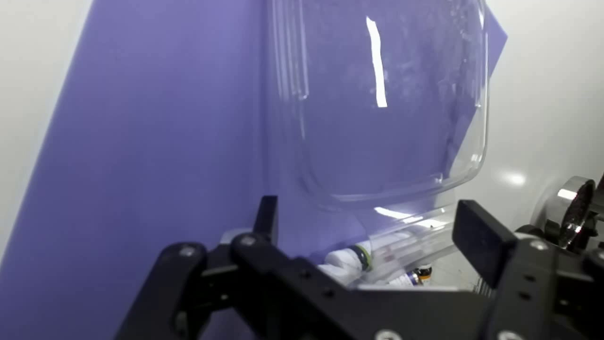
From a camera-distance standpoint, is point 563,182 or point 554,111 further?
point 563,182

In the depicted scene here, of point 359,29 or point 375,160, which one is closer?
point 359,29

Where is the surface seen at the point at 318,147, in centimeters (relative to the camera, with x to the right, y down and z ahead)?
(0.8, -1.4, 19.1)

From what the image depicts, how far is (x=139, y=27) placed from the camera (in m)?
0.13

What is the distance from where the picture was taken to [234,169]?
165 mm

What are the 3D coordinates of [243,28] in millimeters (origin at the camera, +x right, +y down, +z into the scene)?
(-26, -61, 148)

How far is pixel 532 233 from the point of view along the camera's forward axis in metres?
0.41

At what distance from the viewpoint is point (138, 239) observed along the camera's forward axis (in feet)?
0.49

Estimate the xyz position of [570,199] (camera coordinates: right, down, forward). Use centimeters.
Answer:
(31.5, 3.3, 40.9)

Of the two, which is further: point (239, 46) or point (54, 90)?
point (239, 46)

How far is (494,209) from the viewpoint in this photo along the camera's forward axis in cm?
35.4

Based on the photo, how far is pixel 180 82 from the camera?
140mm

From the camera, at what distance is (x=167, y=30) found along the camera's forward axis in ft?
0.43

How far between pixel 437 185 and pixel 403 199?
0.04 metres

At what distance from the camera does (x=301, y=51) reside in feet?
0.55

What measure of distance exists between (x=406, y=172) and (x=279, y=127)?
0.373ft

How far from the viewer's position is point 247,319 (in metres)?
0.11

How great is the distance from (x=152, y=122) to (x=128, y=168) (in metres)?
0.02

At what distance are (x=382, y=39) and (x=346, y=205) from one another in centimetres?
10.0

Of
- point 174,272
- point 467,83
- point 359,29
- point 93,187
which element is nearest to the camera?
point 174,272

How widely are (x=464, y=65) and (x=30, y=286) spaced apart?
0.903 ft

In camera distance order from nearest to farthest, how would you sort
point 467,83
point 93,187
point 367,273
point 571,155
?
1. point 93,187
2. point 367,273
3. point 467,83
4. point 571,155

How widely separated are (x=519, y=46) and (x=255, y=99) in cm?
24.6
